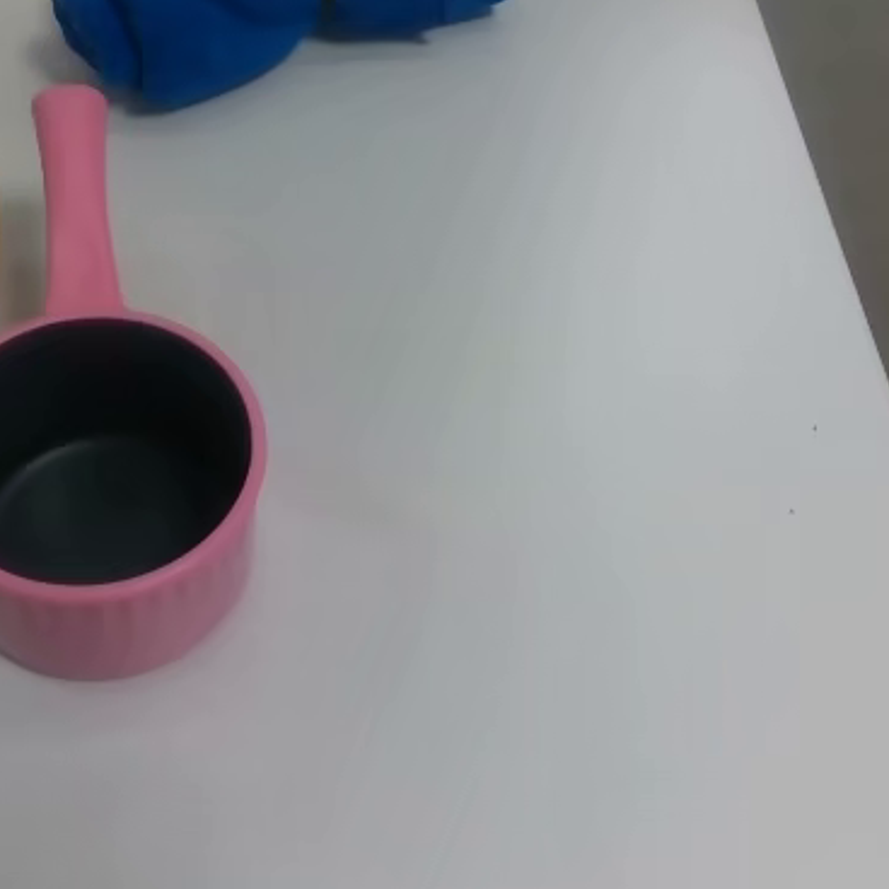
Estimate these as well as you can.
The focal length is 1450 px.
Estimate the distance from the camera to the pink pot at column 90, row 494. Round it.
The camera is 15 inches from the pink pot at column 90, row 494.
